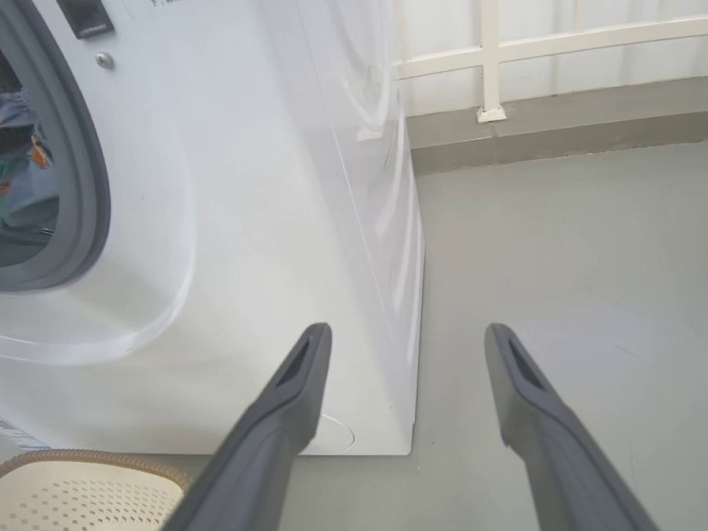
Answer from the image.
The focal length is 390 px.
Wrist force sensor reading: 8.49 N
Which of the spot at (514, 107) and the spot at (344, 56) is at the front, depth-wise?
The spot at (344, 56)
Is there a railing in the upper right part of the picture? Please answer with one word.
Yes
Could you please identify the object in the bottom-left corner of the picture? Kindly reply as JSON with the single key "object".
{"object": "basket"}
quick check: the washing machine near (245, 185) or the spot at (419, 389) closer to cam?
The washing machine near (245, 185)
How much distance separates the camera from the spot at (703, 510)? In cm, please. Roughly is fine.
29 centimeters
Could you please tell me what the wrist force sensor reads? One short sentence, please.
The wrist force sensor reads 8.49 N.
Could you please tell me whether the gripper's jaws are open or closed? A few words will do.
They are open
